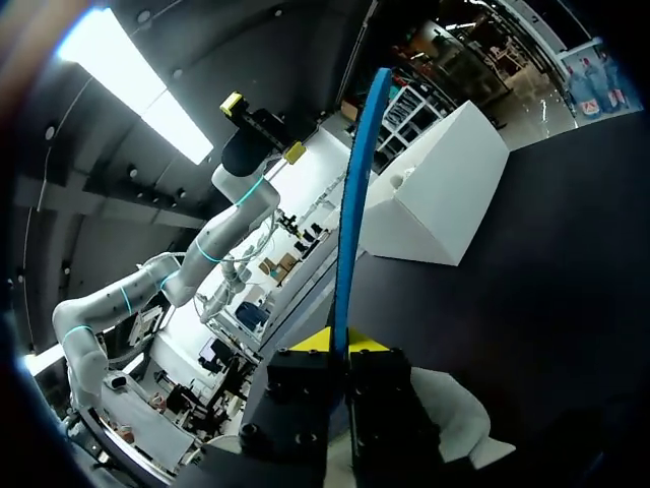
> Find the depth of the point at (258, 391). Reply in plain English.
Measured from the camera, the point at (258, 391) is 0.553 m away.
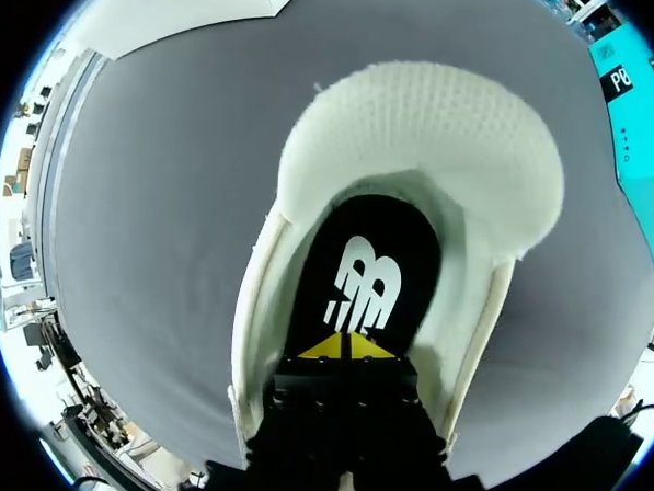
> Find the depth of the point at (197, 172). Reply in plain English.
Measured from the camera, the point at (197, 172) is 0.147 m away.
